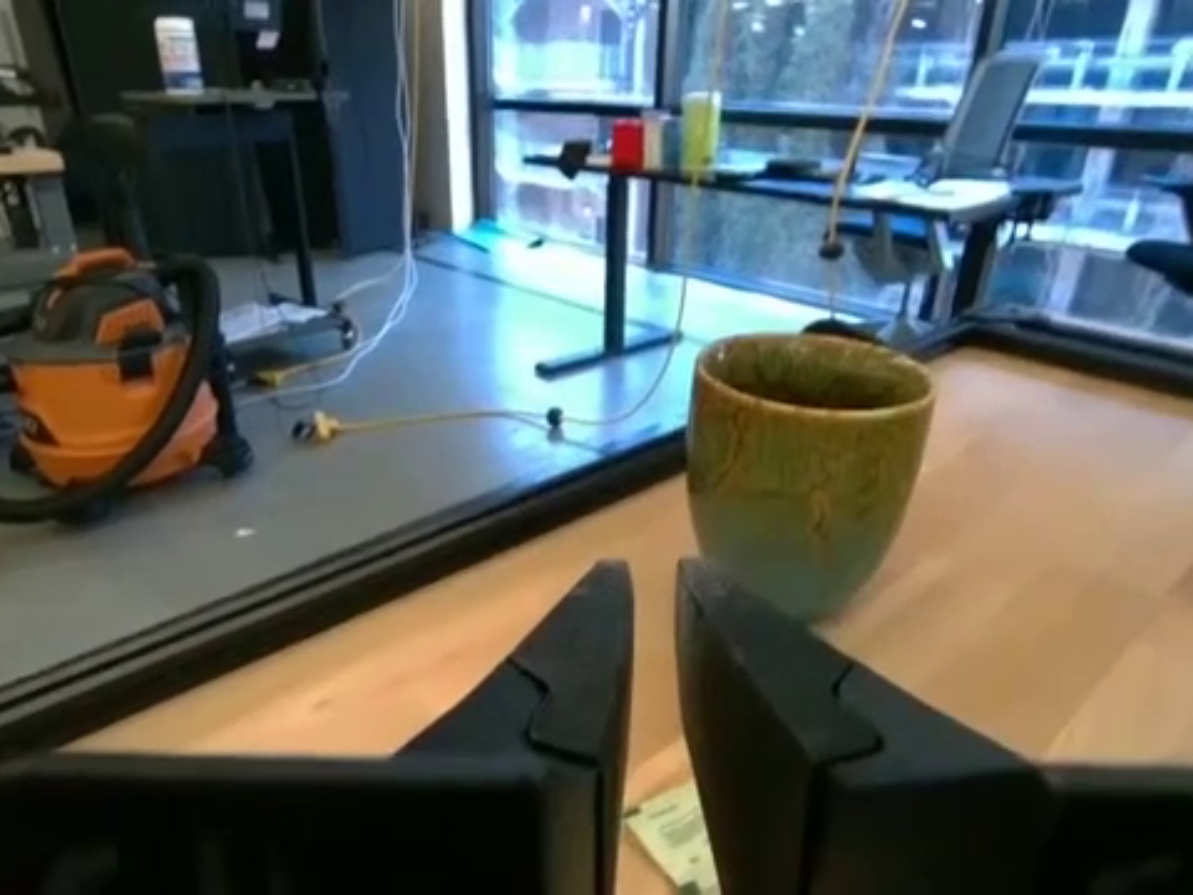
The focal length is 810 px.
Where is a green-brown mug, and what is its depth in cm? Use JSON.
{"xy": [828, 520], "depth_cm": 32.2}
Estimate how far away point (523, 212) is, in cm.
533.1
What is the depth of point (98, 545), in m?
2.083
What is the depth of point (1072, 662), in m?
0.347
